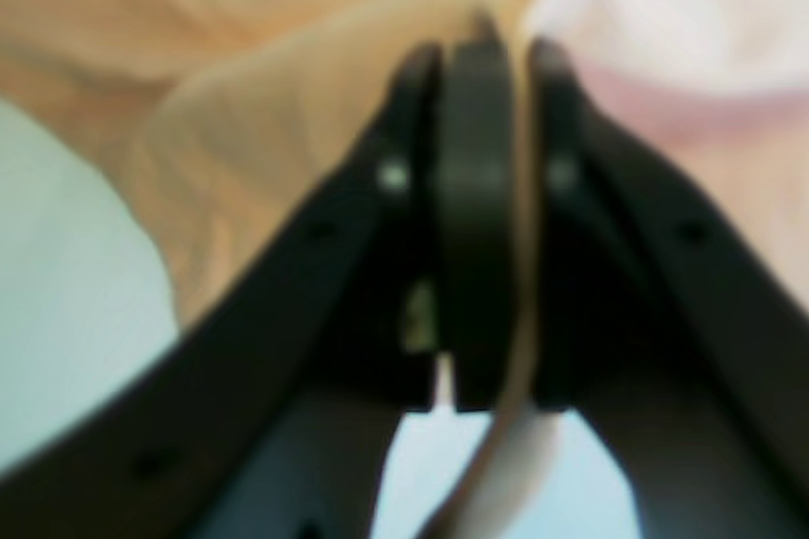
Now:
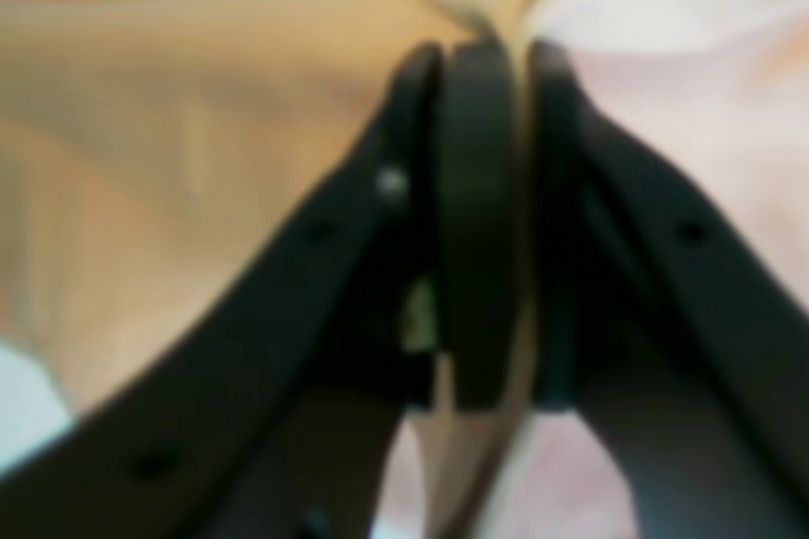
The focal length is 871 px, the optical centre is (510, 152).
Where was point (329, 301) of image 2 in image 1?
on the gripper
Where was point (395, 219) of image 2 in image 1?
on the gripper
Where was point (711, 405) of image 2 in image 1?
on the gripper
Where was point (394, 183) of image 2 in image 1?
on the gripper
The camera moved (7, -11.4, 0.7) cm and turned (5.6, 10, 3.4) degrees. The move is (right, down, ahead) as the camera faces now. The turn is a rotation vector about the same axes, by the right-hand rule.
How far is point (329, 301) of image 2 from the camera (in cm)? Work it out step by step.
In image 1: it moves with the camera, so can't triangulate
Depth ≈ 7.5 cm
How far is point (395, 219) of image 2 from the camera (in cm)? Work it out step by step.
In image 1: it moves with the camera, so can't triangulate
Depth ≈ 9.1 cm
